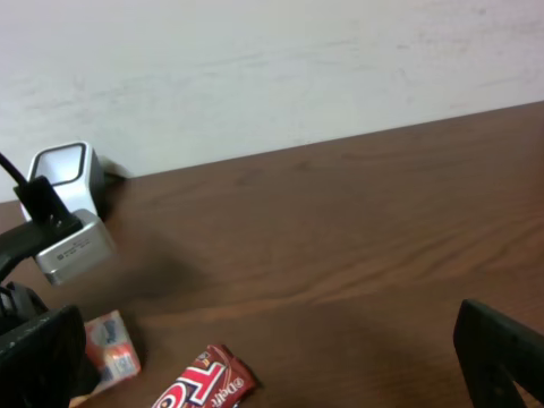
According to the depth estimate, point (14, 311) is 8 inches from the camera.
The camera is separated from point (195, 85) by 22 inches.
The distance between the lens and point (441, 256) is 13 inches.
